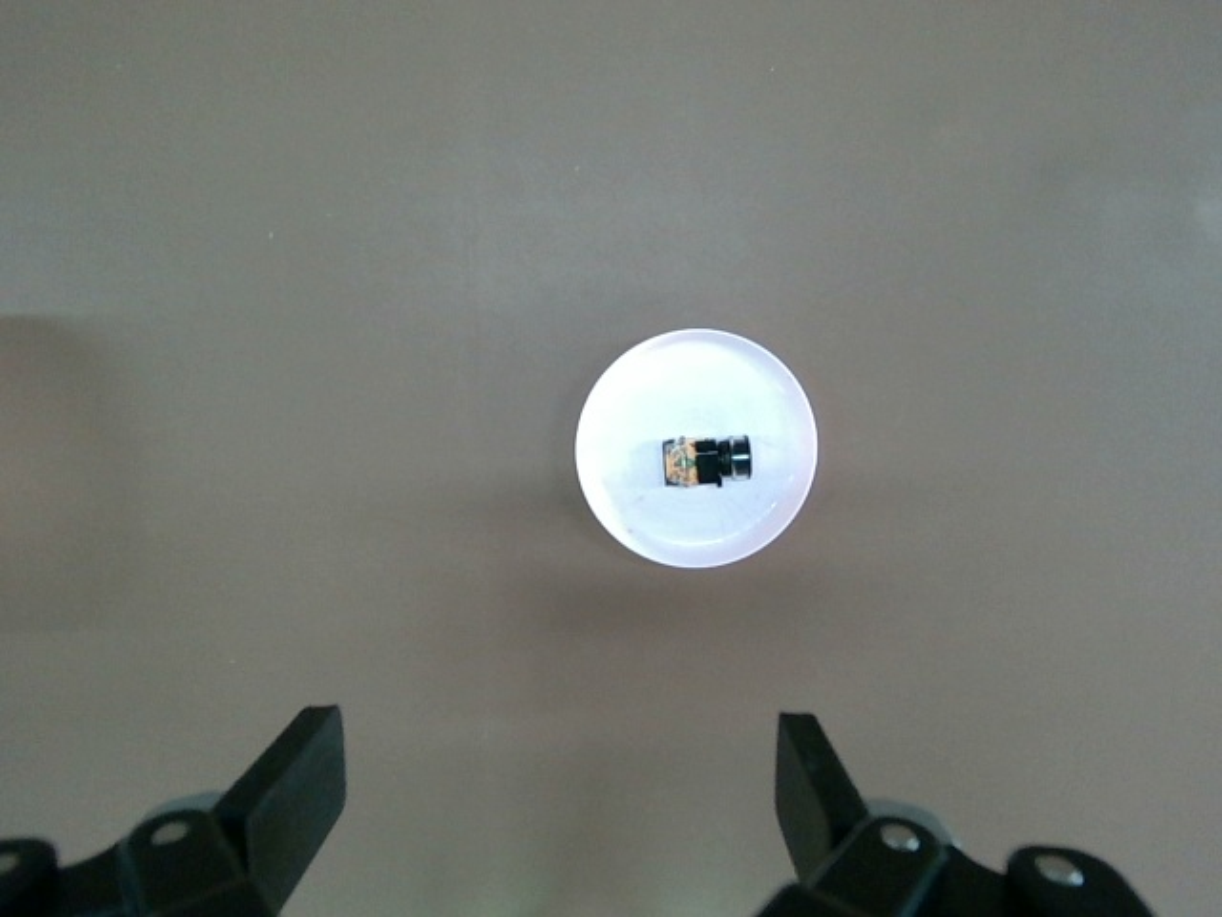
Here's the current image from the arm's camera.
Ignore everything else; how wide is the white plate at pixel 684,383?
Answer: Approximately 18 cm
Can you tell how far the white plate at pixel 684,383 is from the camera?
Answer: Approximately 57 cm
